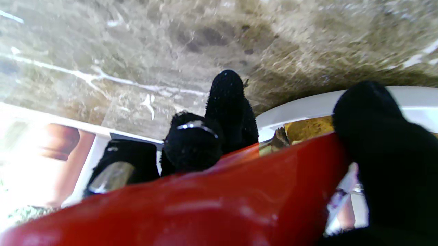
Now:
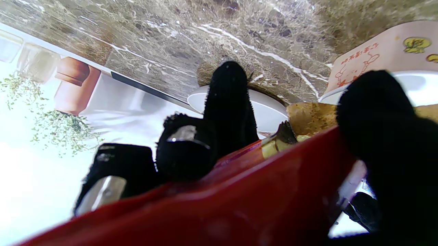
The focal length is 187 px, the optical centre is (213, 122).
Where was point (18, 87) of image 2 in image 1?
out of view
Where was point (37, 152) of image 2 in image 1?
out of view
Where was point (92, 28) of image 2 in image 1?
[27, 38]
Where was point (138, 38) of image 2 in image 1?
[107, 23]
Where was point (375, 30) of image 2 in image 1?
out of view
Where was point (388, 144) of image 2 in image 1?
on the gripper
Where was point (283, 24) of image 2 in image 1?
out of view
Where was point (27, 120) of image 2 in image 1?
out of view
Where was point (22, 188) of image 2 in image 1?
out of view
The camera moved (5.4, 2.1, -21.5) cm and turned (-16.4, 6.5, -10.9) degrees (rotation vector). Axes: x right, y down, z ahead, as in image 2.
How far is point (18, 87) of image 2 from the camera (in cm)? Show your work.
Same point in image 1: out of view, so can't triangulate
Depth ≈ 50.0 cm
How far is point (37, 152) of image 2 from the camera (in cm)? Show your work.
Same point in image 1: out of view, so can't triangulate
Depth ≈ 51.7 cm
